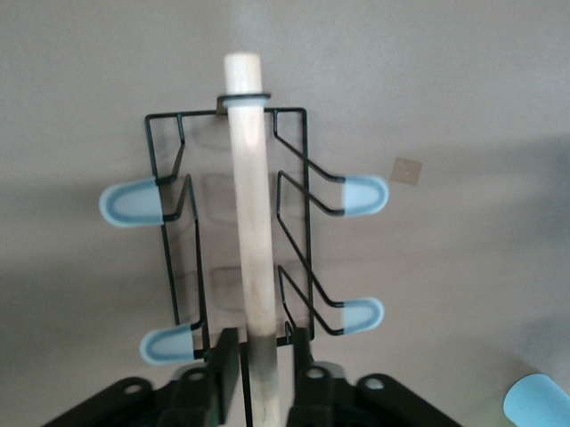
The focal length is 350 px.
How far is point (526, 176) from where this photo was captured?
37.0 centimetres

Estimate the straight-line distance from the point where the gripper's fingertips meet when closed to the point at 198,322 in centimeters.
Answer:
16.1

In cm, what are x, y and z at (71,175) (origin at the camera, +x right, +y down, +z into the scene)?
(-17.9, -3.5, 28.4)

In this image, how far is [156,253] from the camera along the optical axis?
0.314 m

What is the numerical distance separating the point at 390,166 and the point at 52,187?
301 millimetres

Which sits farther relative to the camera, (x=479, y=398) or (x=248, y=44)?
(x=479, y=398)

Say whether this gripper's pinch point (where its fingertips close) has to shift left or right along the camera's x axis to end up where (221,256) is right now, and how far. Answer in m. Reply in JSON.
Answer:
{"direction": "left", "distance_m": 0.052}

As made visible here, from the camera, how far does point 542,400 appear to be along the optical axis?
416mm

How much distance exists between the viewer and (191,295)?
33.0cm

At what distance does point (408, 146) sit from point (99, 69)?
0.911 feet

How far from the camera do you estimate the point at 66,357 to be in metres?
0.322

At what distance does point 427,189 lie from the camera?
351mm

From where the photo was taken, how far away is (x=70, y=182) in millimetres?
285

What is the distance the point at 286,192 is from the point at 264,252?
0.177 m

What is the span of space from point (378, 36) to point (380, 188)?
0.452 ft

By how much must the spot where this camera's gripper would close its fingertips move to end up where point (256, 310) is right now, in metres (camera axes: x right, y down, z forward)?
(-0.004, -0.020, -0.009)

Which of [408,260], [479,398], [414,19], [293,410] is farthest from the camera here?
[479,398]

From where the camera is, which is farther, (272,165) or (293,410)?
(272,165)

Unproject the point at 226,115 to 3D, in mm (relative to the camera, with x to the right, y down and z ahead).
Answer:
(-52, -87, 294)

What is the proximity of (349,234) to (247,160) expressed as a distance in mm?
225

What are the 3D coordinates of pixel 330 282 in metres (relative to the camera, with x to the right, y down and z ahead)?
(0.044, 0.067, 0.356)

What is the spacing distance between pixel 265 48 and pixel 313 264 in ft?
0.666

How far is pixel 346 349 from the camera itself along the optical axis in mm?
381

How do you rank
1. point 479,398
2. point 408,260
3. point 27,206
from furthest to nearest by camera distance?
point 479,398 → point 408,260 → point 27,206

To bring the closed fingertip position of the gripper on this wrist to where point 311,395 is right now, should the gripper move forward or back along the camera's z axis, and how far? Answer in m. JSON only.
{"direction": "back", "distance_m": 0.060}

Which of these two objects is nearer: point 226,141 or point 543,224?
point 226,141

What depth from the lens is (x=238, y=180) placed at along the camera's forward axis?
144 millimetres
